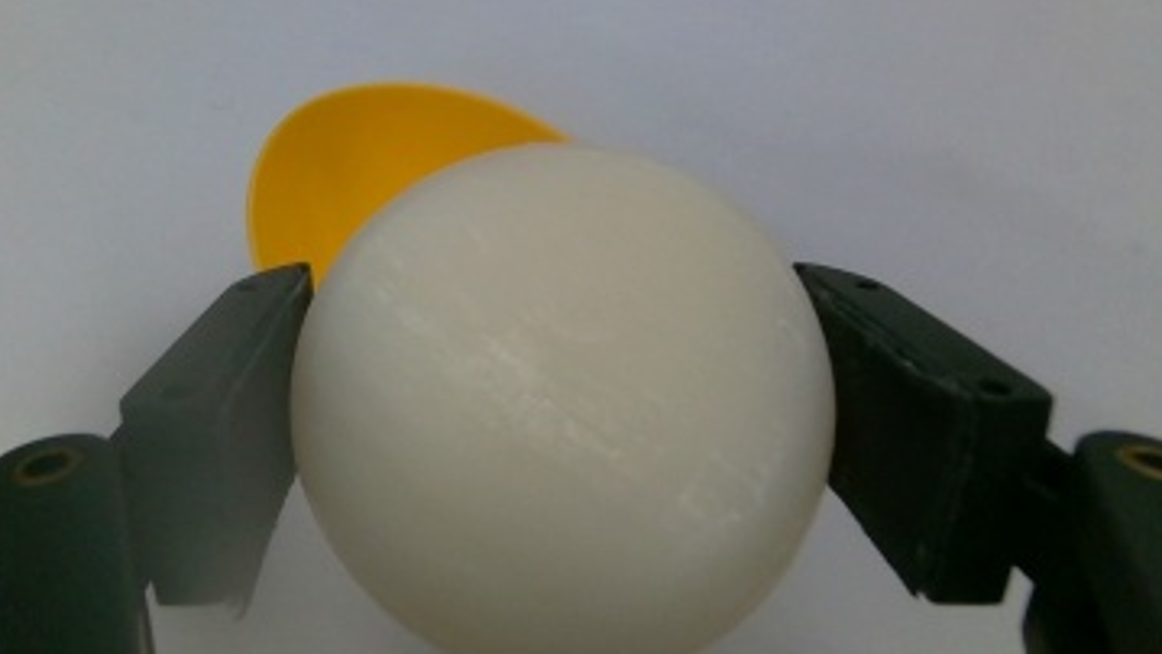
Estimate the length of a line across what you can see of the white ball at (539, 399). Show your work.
Real size ≈ 6.1 cm
Opposite edges: (296, 399), (830, 399)
Size in pixels = 830 − 296 = 534 px
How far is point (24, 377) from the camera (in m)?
0.202
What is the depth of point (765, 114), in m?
0.222
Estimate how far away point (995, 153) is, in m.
0.209
